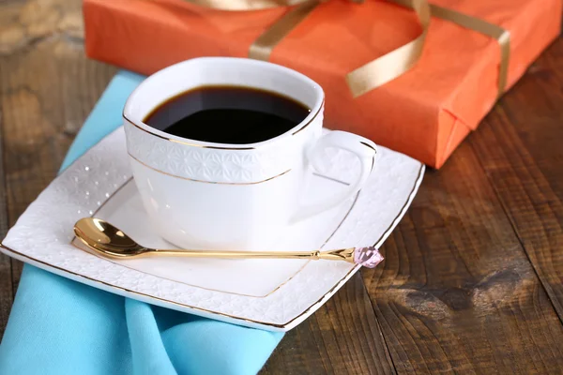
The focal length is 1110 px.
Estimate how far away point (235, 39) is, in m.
0.56
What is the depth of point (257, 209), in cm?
45.0
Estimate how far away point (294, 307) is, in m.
0.43
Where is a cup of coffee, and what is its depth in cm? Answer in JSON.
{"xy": [230, 151], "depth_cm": 42.8}
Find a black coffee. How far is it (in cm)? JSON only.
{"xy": [227, 114], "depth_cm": 47.3}
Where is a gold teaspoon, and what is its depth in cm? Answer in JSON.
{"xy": [130, 248], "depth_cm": 45.9}
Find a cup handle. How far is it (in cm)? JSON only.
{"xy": [346, 144], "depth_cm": 44.7}
